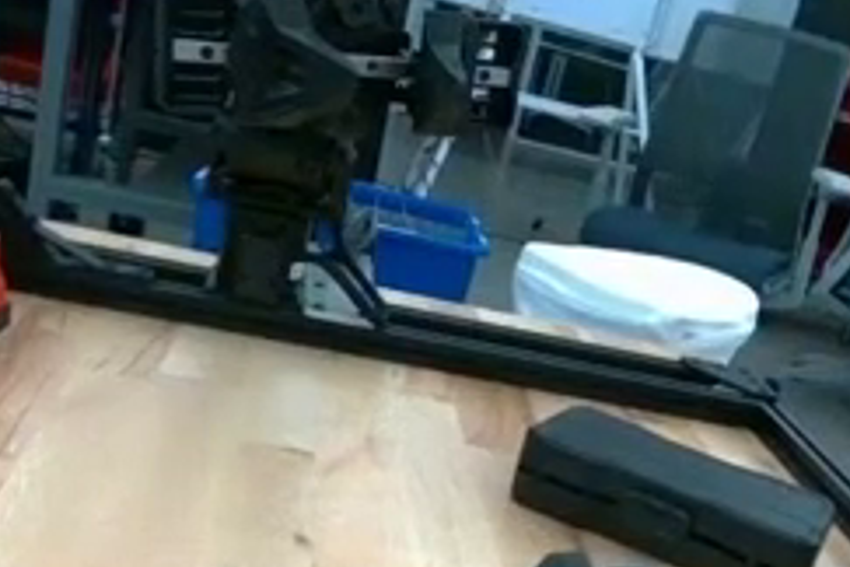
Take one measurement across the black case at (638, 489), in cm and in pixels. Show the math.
Real size ≈ 15.3 cm
Endpoints: (527, 445), (813, 559)
Size in the image = √((813 - 527)² + (559 - 445)²) = 308 px
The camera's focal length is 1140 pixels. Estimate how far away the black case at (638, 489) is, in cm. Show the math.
Distance = focal length × real size / size in the image = 1140 × 15.3 / 308 = 56.6 cm
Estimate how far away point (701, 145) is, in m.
3.162
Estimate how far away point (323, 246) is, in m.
0.774
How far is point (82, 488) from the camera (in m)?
0.500
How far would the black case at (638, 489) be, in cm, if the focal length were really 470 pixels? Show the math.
Distance = focal length × real size / size in the image = 470 × 15.3 / 308 = 23.3 cm
